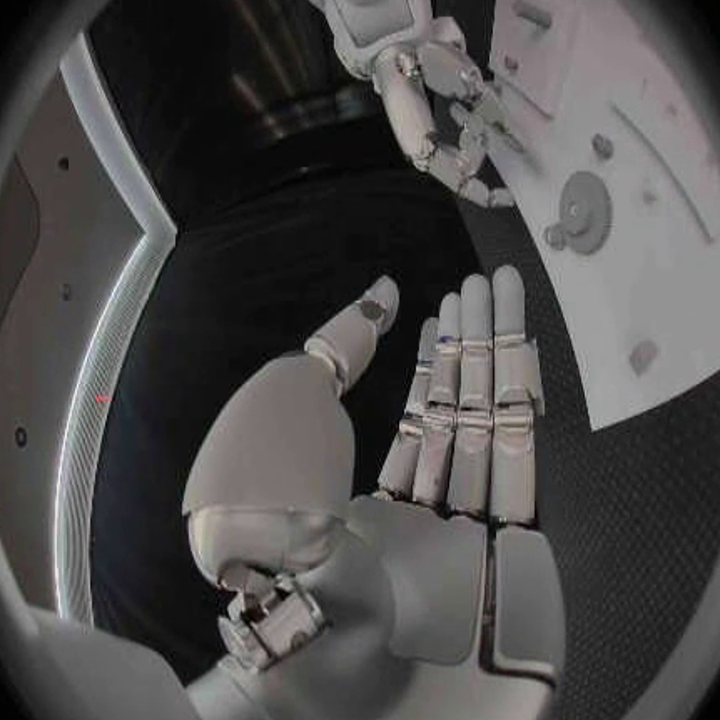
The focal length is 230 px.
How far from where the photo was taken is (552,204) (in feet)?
0.564

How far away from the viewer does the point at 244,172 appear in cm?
121.0

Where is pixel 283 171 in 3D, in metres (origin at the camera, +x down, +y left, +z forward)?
(-0.973, 0.497, 1.228)

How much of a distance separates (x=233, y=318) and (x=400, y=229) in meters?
0.808

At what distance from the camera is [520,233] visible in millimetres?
250

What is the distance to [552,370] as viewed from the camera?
0.213 m

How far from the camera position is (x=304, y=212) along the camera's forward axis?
111.9cm

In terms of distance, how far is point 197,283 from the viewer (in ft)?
3.642

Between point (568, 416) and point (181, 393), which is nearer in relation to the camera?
point (568, 416)

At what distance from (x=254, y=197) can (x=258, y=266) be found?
2.173 ft

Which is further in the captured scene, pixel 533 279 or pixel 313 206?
pixel 313 206

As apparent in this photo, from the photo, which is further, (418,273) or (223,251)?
(223,251)

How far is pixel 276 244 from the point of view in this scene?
3.481ft

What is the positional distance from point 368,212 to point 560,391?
1024mm

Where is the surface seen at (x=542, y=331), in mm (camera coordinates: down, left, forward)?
(-31, -229, 229)

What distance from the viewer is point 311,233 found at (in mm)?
1035

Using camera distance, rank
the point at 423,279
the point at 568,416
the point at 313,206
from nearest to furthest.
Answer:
the point at 568,416, the point at 423,279, the point at 313,206

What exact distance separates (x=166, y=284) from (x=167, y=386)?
29.52 inches

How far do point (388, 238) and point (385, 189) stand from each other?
329 millimetres

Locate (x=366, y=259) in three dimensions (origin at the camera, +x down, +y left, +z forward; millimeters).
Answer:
(-328, -26, 893)

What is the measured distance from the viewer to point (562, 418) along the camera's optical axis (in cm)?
19.5

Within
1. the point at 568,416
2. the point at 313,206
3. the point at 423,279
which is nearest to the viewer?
the point at 568,416

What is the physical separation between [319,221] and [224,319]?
0.600m
